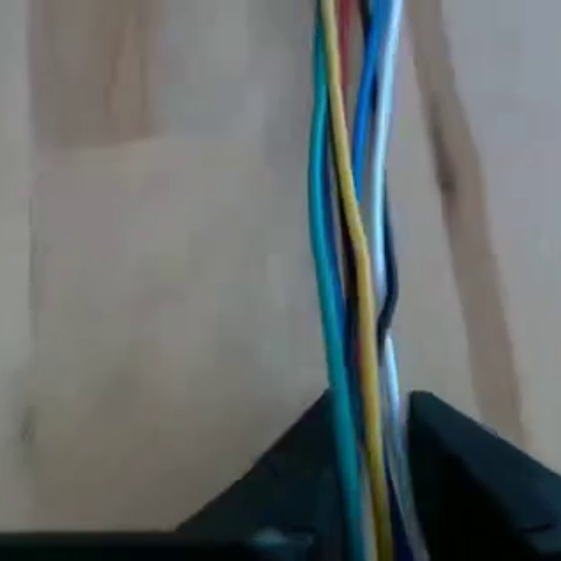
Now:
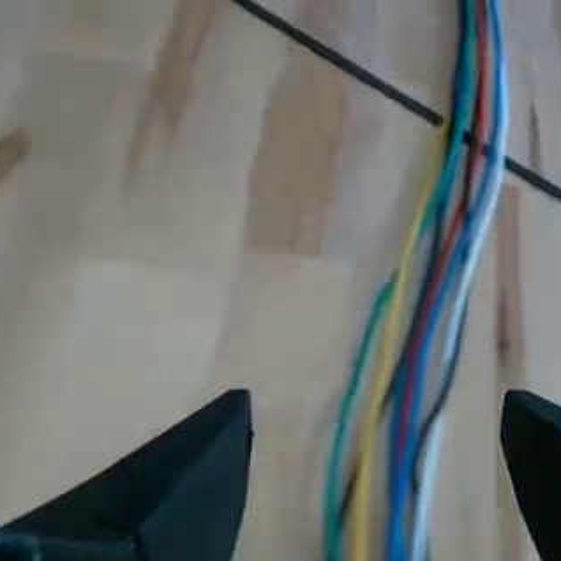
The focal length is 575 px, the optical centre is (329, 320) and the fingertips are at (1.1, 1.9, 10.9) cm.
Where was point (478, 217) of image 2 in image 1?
[384, 15]
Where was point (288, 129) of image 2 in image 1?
out of view
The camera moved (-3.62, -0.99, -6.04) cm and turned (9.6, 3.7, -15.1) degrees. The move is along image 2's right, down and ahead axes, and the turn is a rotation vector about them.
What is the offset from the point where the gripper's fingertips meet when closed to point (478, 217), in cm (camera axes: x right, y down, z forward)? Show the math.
Match in image 1: (384, 15)
Lens distortion: small
Corrected for the turn = (384, 15) rotated by (-9.6, -3.7, 15.1) degrees = (404, 148)
Parallax in x = 404 - 478 = -74 px
Pixels from centre = 404 - 329 = 75 px
Depth = (focal length × move right - pixels from centre × move ahead) / parallax = (575 × (-3.62) - 75 × (-6.04)) / (-74) = (-2081.5 - (-453)) / (-74) = -1628.5 / (-74) = 22.0 cm
Right of the camera = (x - centre x) × depth / focal length = (478 - 329) × 22.0 / 575 = 5.7 cm
Down from the camera = (y - centre y) × depth / focal length = (217 - 320) × 22.0 / 575 = -3.9 cm
Offset = (right, down, depth) - fingertips = (5.7, -3.9, 22.0) - (1.1, 1.9, 10.9) = (4.6, -5.8, 11.1) cm
Would closing now pinch that exact spot? no
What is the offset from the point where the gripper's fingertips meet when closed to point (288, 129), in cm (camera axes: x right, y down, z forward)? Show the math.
Match in image 1: out of view, so can't triangulate
Depth by eye ≈ 21.7 cm
Right of the camera = (x - centre x) × depth / focal length = (288 - 329) × 21.7 / 575 = -1.5 cm
Down from the camera = (y - centre y) × depth / focal length = (129 - 320) × 21.7 / 575 = -7.2 cm
Offset = (right, down, depth) - fingertips = (-1.5, -7.2, 21.7) - (1.1, 1.9, 10.9) = (-2.6, -9.1, 10.8) cm
Would closing now pinch that exact spot? no
